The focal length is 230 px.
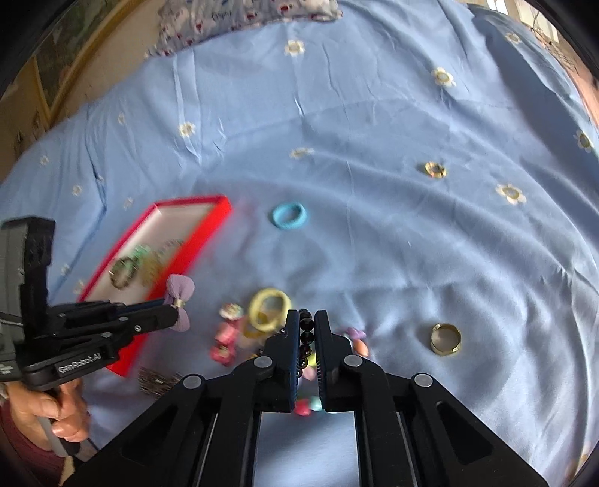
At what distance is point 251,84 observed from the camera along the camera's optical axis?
0.408 meters

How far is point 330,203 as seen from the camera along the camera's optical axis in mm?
244

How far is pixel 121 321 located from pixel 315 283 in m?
0.159

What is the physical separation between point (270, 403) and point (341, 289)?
5.06 inches

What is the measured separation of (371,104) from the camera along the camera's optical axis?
348 mm

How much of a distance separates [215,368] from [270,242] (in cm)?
14.2

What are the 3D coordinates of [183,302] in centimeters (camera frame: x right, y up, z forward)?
(-10.1, -3.8, 17.2)

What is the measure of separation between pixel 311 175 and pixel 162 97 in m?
0.512

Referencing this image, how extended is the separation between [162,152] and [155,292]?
0.480 meters

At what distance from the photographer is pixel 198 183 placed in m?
0.441

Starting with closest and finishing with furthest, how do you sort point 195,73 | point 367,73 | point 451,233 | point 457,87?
point 451,233 < point 457,87 < point 367,73 < point 195,73

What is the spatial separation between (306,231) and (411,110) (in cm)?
31.4

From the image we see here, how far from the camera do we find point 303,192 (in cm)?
27.3

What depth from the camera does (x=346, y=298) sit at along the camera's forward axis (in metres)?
0.174

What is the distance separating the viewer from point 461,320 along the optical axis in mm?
129

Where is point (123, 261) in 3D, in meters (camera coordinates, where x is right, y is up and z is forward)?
(-0.305, -0.008, 0.302)

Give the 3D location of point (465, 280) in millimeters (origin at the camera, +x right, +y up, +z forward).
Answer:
(124, -18, 145)

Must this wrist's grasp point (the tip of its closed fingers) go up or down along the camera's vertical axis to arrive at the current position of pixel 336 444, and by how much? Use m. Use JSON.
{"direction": "down", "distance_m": 0.070}

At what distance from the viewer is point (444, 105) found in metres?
0.296

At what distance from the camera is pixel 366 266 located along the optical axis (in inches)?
7.40

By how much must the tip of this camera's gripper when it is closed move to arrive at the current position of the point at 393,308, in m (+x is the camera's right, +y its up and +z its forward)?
(0.064, -0.001, 0.027)

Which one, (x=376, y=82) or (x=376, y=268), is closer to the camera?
(x=376, y=268)

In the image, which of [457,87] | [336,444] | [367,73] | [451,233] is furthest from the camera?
[367,73]

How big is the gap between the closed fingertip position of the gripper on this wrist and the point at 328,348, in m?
0.046

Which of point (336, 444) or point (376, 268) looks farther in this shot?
point (376, 268)

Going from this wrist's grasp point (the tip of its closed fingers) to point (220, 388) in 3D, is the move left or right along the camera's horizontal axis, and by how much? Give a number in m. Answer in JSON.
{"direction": "left", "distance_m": 0.029}
